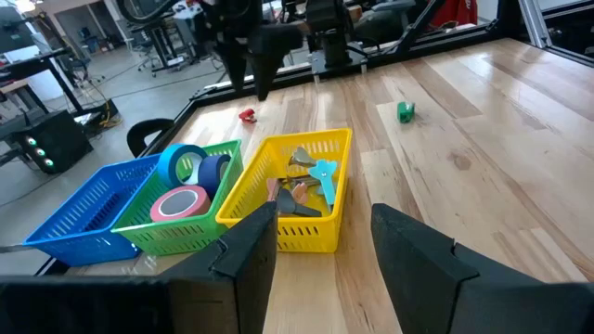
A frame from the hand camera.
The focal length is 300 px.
Quick check: fingertips to the green basket located at (182, 236), along the approach axis, how far? Roughly is fine. Tell me briefly.
16 cm forward.
Quick check: fingertips to the yellow basket located at (308, 235), along the approach axis, how far? Roughly is fine. Tell me briefly.
14 cm forward.
Quick check: fingertips to the dark blue roll located at (215, 162), along the approach axis, how far? Roughly is fine. Tell me briefly.
24 cm forward.
Quick check: fingertips to the blue basket located at (72, 237), along the approach axis, how far? Roughly is fine. Tell me briefly.
17 cm forward.
Quick check: fingertips to the pink roll located at (184, 203), along the approach axis, how far? Roughly is fine. Tell me briefly.
20 cm forward.
In the picture from the camera on the wrist, what's the up/down difference between the green basket located at (182, 236) and the gripper's direction line? Roughly is fine. Tell me briefly.
That's 11 cm down, gripper frame.
Calculate the tool-frame translation, excluding approach, that aligns the gripper with the yellow basket located at (308, 235). Roughly is fine. Tell me briefly.
Just 0 cm left and 9 cm down.
